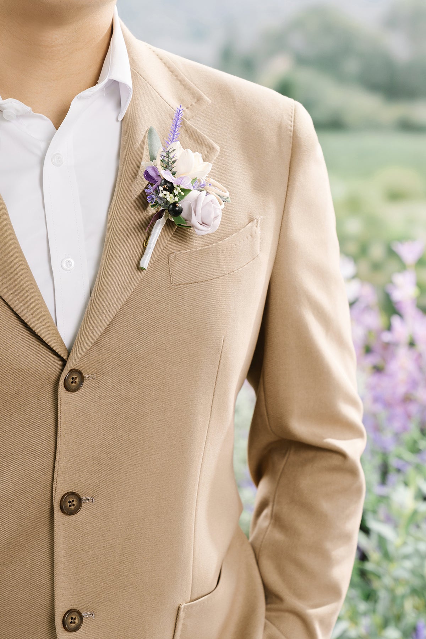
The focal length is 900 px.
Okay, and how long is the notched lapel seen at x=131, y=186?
around 312mm
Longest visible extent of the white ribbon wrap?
60mm or so.
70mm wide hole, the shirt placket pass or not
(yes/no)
yes
